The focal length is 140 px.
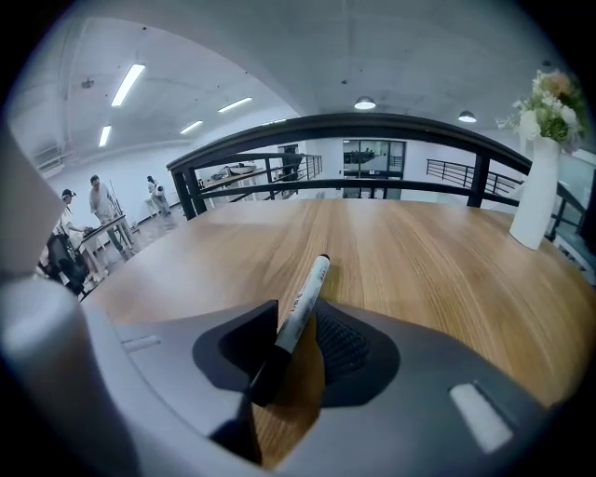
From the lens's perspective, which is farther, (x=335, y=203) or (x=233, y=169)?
(x=233, y=169)

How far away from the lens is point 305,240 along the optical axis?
0.217 metres

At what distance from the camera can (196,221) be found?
372mm

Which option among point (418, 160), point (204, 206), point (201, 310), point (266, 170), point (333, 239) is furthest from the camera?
point (418, 160)

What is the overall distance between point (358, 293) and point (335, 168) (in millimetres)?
6834

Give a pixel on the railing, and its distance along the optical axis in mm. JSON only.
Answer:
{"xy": [372, 127], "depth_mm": 359}

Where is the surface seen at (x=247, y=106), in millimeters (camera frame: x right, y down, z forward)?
(-1630, -3971, 3394)

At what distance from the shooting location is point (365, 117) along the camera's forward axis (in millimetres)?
348

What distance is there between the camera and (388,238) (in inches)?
7.79

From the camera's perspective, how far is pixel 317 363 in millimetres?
76

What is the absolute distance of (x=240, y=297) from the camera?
0.436ft

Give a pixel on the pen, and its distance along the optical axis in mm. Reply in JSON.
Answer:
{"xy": [303, 298], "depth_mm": 116}

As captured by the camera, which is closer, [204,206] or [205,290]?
[205,290]

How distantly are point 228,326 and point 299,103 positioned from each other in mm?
3968

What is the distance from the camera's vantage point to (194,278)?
161 millimetres

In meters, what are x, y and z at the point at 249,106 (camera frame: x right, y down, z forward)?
(-1.568, -3.963, 3.399)

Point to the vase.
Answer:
(533,201)

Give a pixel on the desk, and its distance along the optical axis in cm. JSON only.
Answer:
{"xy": [419, 252], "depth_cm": 15.9}

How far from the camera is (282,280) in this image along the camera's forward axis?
0.151 metres

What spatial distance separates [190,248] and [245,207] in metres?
0.222

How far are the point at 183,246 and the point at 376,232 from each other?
0.367 meters
